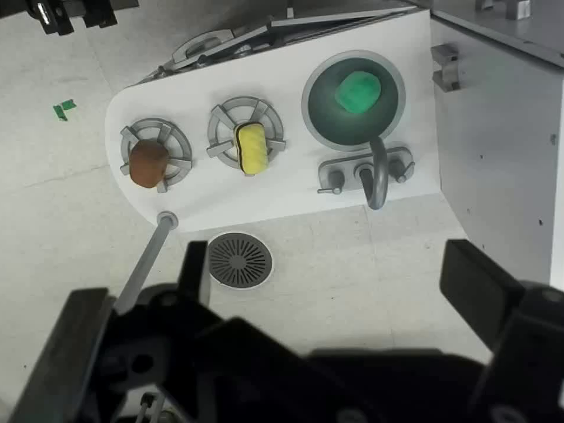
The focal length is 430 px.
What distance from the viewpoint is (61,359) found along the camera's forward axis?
3.48 inches

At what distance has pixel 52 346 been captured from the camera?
9.2 cm

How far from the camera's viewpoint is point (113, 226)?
4.655 feet

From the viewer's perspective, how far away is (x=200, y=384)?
9.6 cm

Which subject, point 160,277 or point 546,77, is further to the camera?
point 160,277

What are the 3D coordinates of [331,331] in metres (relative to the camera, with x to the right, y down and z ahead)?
(0.180, 0.439, 1.599)

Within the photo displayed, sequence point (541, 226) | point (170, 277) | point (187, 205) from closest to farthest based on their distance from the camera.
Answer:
point (541, 226)
point (187, 205)
point (170, 277)

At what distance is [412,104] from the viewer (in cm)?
69.7

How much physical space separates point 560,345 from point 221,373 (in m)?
0.071

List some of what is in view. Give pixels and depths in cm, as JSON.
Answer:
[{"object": "plush", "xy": [252, 148], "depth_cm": 67.8}]

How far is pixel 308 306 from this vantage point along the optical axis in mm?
1553

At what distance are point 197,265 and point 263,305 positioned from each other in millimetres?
1470

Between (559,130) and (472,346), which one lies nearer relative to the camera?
(559,130)

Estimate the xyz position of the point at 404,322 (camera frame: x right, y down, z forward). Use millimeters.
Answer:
(428, 393, 1553)

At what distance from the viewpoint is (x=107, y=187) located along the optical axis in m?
1.351

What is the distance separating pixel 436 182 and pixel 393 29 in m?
0.267

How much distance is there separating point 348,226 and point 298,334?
1.641ft

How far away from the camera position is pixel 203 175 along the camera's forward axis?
794 mm
